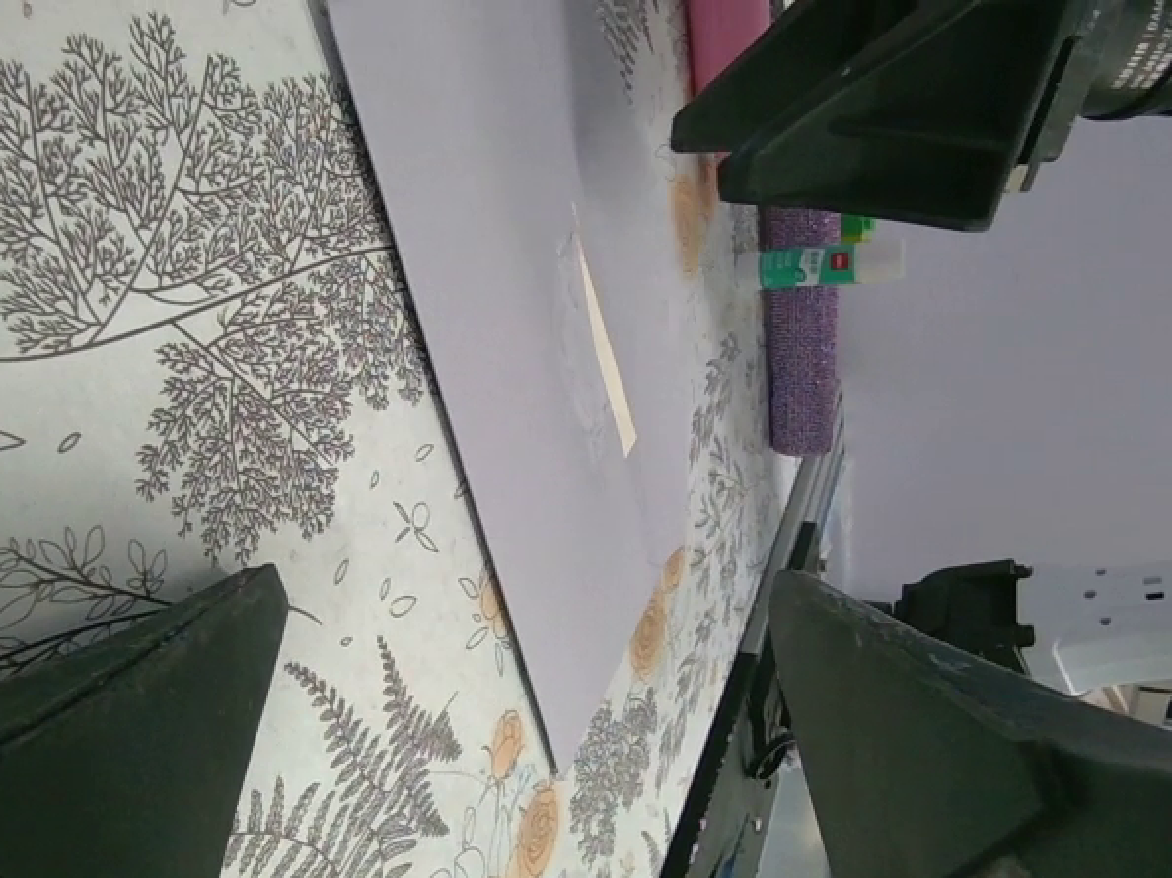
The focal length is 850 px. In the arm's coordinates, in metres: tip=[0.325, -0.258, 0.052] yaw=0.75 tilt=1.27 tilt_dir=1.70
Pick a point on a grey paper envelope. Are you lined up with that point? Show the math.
Grey paper envelope: at (458, 68)
Going straight down, the gripper lands at: (327, 577)
Gap right in the picture ≈ 0.040 m
Gap up in the picture ≈ 0.121 m
Picture right, in the arm's axes = (cos(yaw), sin(yaw)) = (cos(0.75), sin(0.75)) = (0.732, 0.682)
Picture up, in the arm's axes = (-sin(yaw), cos(yaw)) = (-0.682, 0.732)
Move = gap right × picture right + gap up × picture up = 0.040 × (0.732, 0.682) + 0.121 × (-0.682, 0.732) = (-0.053, 0.116) m
New position = tip + move = (0.325, -0.258) + (-0.053, 0.116) = (0.272, -0.142) m
Distance to move = √((-0.053)² + 0.116²) = 0.128 m
Lined up (within 0.02 m)? 0.128 ≥ 0.02, so no
